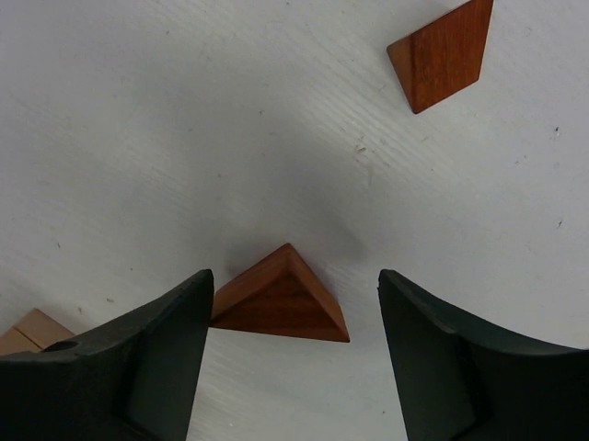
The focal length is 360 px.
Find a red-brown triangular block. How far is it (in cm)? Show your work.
Position in the image: (281, 304)
Edge pixels: (279, 334), (289, 243)
Size in pixels = sqrt((289 - 279)^2 + (334 - 243)^2) = 92 px
True size: about 3.9 cm
Distance from the camera = focal length * true size / size in pixels = 360 * 3.9 / 92 = 15.3 cm
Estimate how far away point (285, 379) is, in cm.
18.8
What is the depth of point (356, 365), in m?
0.186
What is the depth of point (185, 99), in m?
0.140
